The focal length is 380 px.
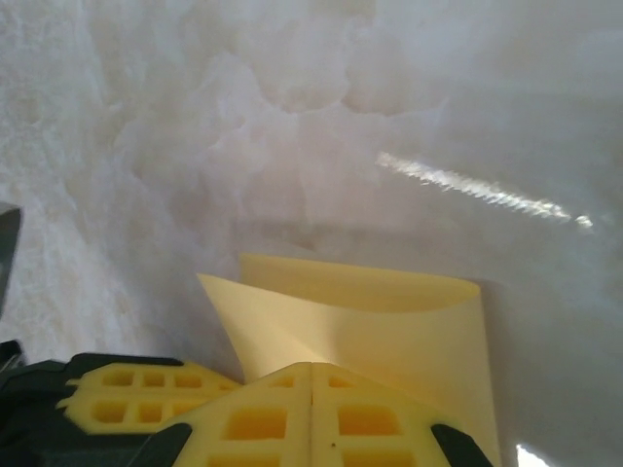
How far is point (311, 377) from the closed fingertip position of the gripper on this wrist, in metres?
0.014

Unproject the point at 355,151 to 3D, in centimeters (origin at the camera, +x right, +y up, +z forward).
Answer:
(1.2, 2.4, 10.4)

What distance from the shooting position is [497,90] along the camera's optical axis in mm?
81

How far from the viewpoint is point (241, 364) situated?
13.8cm

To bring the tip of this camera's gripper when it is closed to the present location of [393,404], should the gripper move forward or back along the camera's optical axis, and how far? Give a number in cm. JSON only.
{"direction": "back", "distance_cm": 2.4}

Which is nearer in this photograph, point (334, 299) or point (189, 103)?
point (334, 299)

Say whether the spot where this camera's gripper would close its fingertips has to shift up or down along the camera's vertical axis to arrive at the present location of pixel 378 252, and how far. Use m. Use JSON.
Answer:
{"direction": "up", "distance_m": 0.031}

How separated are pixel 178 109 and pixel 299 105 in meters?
0.064

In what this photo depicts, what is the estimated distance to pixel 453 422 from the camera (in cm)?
6.3

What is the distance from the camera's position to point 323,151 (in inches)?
4.37

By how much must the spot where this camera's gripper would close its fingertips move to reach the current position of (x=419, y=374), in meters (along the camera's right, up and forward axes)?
(0.026, 0.002, 0.001)

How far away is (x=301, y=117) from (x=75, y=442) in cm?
11.1

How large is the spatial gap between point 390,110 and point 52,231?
0.255 meters

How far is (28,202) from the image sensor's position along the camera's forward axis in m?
0.282

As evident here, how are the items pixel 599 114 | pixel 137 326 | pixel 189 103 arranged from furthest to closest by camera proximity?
pixel 137 326 → pixel 189 103 → pixel 599 114

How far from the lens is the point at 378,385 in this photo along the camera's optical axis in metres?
0.077

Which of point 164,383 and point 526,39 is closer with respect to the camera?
point 526,39

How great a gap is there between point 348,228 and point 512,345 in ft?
0.162

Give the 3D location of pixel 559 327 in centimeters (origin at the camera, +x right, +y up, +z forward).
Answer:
(5.1, -1.9, 7.8)

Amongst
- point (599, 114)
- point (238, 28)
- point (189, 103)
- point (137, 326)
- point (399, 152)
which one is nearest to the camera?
point (599, 114)

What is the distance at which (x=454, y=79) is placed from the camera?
87 millimetres

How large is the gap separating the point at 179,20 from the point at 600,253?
0.516 feet

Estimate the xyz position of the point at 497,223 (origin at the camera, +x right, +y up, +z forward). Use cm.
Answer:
(4.1, 0.3, 8.4)

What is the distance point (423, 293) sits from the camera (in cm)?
9.4

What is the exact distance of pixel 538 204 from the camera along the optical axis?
7.9 cm

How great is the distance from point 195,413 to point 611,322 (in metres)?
0.080

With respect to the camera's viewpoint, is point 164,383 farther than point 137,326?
No
